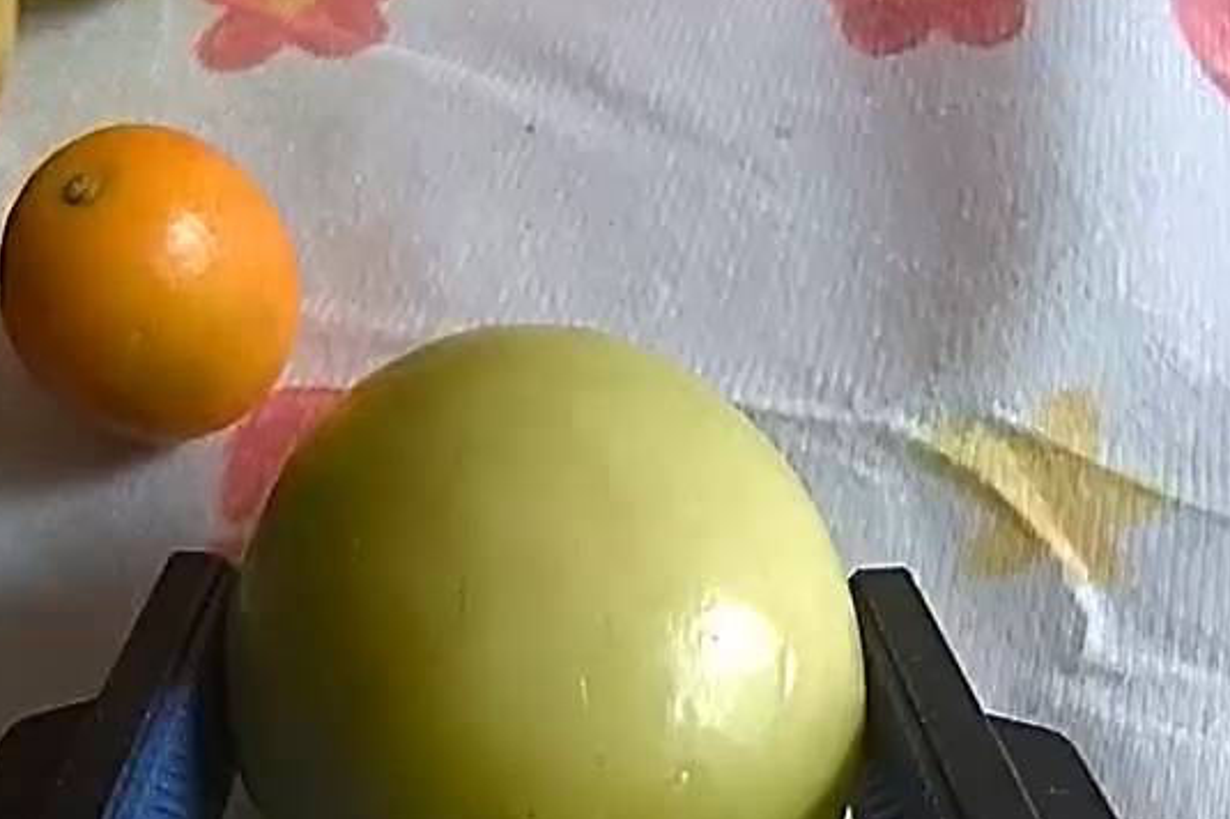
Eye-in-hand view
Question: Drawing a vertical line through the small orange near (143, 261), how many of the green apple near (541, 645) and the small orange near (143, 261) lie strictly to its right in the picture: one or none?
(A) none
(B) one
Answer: B

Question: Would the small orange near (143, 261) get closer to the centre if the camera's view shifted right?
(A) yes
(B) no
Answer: B

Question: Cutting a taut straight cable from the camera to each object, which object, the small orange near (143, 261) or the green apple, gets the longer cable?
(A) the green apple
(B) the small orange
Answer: B

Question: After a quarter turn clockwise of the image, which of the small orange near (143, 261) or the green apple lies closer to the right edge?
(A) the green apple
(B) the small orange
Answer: B

